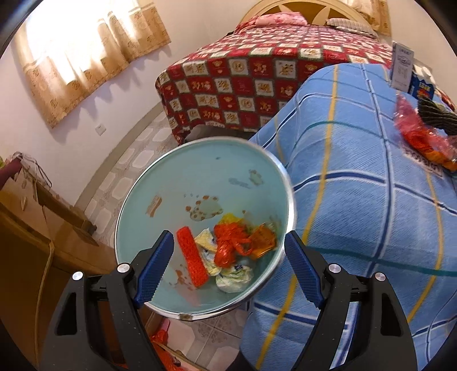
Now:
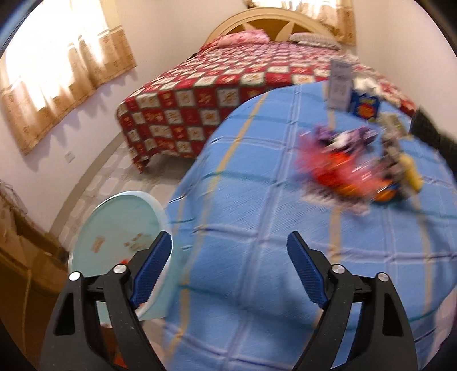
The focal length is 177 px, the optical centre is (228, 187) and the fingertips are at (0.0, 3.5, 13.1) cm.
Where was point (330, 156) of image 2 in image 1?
[418, 123]
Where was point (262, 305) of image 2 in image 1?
[396, 255]
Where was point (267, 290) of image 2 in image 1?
[405, 233]
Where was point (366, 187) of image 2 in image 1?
[448, 154]
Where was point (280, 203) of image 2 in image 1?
[392, 155]
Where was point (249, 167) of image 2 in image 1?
[356, 121]
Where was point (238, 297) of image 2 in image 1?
[381, 244]
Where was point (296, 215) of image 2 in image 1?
[405, 168]
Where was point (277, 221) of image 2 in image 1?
[396, 171]
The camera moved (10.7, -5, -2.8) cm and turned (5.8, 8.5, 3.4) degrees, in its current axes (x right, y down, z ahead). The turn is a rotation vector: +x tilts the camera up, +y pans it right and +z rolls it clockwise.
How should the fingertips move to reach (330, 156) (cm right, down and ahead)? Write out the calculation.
Match in image 1: (418, 123)
Lens distortion: too large to triangulate
Depth ≈ 18.0 cm
Right of the camera ≈ 11.8 cm
Down from the camera ≈ -3.6 cm
From the fingertips = (right, down, depth) - fingertips = (11.8, -3.6, 18.0) - (0.0, 3.5, 13.1) = (11.8, -7.1, 4.9) cm
If I closed now, would that point be between the fingertips? no
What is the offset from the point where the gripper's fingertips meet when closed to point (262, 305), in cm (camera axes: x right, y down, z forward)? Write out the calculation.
Match in image 1: (396, 255)
Lens distortion: too large to triangulate
Depth ≈ 13.6 cm
Right of the camera ≈ 3.1 cm
Down from the camera ≈ 11.0 cm
From the fingertips = (right, down, depth) - fingertips = (3.1, 11.0, 13.6) - (0.0, 3.5, 13.1) = (3.1, 7.5, 0.5) cm
If I closed now, would that point be between the fingertips? no
